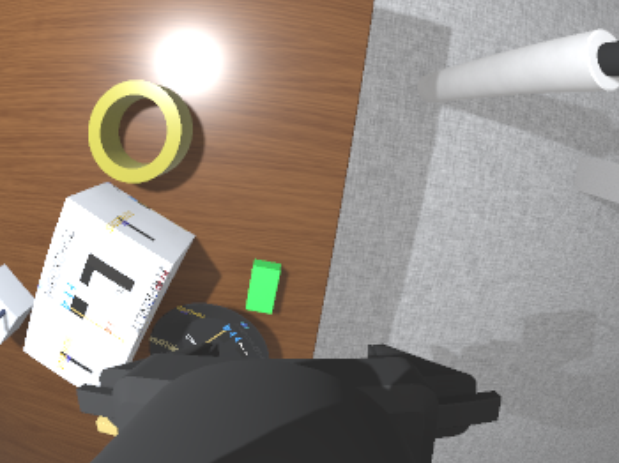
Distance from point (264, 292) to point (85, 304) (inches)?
7.9
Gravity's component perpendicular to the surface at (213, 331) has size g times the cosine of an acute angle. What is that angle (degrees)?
0
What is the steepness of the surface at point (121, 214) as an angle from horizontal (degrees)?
90
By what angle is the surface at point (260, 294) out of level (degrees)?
0
